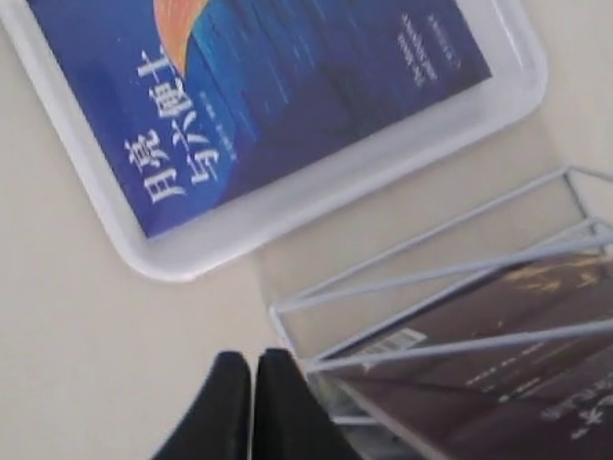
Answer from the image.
Q1. Looking at this photo, what's the depth of the book at pixel (276, 55)? No need to be exact.
A1. roughly 0.36 metres

Q2. Work out how far point (344, 118) is from the camera's viewpoint. No need to be exact.
A2. roughly 0.36 metres

Q3. Next, the distance between the book at pixel (276, 55) and point (24, 293). No need to be exact.
A3. roughly 0.17 metres

Q4. How far away from the viewer does point (182, 217) sit? No need to be exact.
A4. roughly 0.33 metres

Q5. Range to point (322, 134)? No need to be exact.
A5. roughly 0.36 metres

